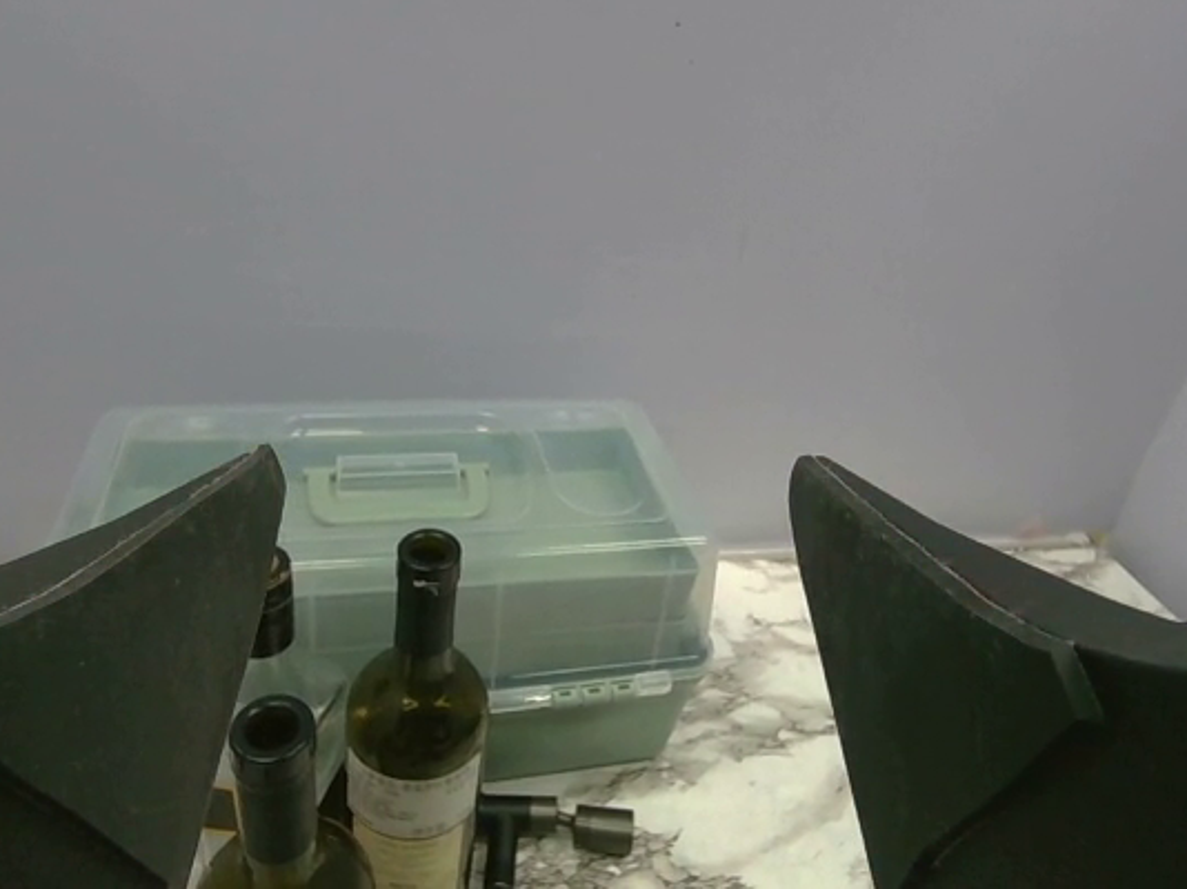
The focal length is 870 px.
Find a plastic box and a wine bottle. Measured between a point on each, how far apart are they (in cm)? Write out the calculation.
Plastic box: pixel (590, 554), depth ~ 54.4 cm
Wine bottle: pixel (416, 727), depth ~ 42.1 cm
Offset across the image ~ 10.4 cm
Depth offset = 54.4 - 42.1 = 12.3 cm
Straight-line distance = sqrt(offset across the image**2 + depth offset**2) = sqrt(10.4**2 + 12.3**2) = 16.1 cm
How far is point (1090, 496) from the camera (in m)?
0.975
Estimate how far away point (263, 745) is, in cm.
30.4
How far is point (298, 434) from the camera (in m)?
0.602
